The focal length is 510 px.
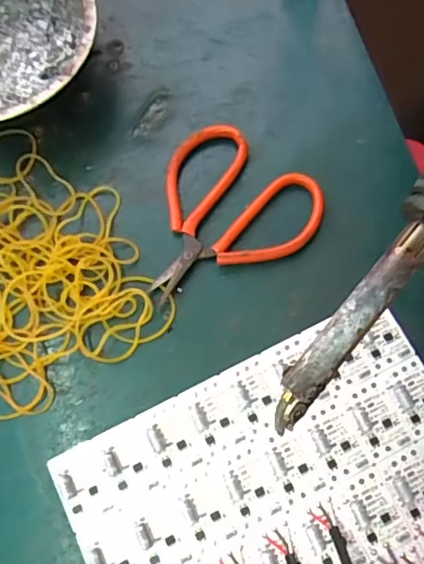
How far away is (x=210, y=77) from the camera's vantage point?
0.342m

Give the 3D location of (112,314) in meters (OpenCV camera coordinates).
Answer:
(-0.056, 0.020, 0.288)

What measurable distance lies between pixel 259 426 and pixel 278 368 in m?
0.033

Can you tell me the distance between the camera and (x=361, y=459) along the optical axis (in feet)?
0.831

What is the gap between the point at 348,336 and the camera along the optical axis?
196 millimetres

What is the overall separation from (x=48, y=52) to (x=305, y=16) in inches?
6.53

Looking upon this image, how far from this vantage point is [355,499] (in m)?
0.246

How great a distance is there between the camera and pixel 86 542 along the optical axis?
0.247 meters

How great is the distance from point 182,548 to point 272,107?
0.265 m

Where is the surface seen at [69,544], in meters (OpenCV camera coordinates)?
(-0.072, 0.134, 0.249)

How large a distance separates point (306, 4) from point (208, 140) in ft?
0.382

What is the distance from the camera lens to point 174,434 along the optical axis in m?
0.264

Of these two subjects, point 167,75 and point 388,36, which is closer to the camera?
point 167,75

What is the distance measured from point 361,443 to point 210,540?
93mm

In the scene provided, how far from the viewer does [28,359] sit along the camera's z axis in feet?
0.931

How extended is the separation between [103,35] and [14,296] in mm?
186

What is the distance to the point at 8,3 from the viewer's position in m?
0.352

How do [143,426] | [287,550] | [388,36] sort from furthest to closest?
[388,36], [143,426], [287,550]

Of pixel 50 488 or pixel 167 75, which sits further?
pixel 167 75

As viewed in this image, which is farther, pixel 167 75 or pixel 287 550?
pixel 167 75

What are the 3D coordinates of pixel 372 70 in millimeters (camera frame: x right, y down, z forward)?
(102, -132, 331)

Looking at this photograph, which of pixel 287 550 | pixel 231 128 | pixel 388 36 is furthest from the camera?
pixel 388 36

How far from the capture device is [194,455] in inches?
10.23
